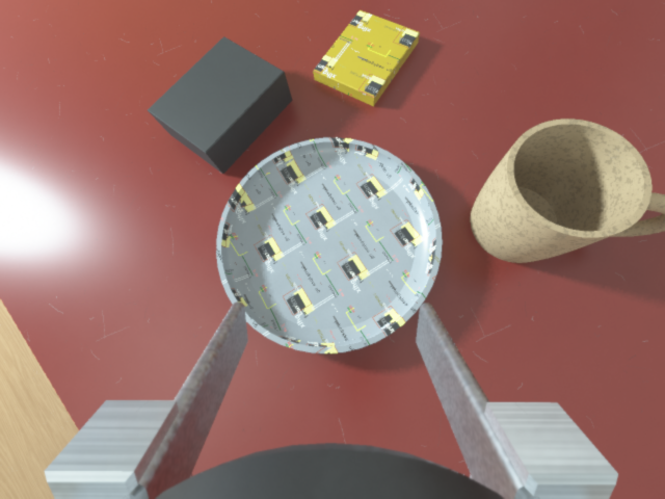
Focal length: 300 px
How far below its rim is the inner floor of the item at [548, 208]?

Roughly 6.9 cm.

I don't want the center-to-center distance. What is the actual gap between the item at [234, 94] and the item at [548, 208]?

Roughly 19.0 cm.

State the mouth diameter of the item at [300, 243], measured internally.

Roughly 16.4 cm.

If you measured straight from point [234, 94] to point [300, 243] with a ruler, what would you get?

Roughly 14.1 cm.

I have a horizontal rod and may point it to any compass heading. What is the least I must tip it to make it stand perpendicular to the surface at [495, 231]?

Roughly 3°.

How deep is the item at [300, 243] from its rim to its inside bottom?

Roughly 1.5 cm.

